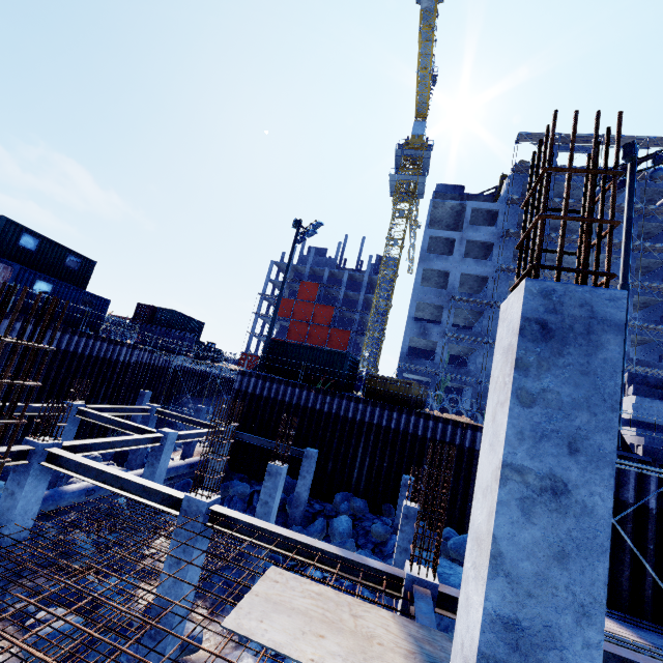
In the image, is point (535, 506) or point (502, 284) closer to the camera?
point (535, 506)

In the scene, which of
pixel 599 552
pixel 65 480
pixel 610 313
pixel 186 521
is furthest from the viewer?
pixel 65 480

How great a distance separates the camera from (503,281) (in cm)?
3494

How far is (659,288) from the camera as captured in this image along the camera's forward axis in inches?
1225

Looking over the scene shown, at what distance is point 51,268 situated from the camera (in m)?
21.6

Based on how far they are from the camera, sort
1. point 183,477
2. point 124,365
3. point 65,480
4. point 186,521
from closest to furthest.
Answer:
1. point 186,521
2. point 65,480
3. point 183,477
4. point 124,365

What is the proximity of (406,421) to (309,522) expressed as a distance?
7.34 metres

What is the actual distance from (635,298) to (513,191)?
16648 mm

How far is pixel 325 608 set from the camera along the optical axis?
4879 mm

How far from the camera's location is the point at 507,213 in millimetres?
36562

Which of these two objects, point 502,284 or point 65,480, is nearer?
point 65,480

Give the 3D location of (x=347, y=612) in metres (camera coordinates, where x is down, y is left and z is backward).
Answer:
(4.16, -0.24, -4.90)

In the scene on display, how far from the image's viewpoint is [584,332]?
85.0 inches

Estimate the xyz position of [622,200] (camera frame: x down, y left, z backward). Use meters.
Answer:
(-14.27, -31.64, -36.09)

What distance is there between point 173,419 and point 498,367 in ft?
66.3

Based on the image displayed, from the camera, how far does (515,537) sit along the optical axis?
6.49 feet

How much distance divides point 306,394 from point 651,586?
1550 centimetres

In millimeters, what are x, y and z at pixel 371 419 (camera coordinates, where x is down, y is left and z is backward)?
(5079, -2314, -19234)

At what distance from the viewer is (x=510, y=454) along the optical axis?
6.83 ft

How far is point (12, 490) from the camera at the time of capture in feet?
27.7

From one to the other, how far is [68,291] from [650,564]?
28.8 m

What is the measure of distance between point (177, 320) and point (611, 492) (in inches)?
1699

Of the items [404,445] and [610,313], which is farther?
[404,445]
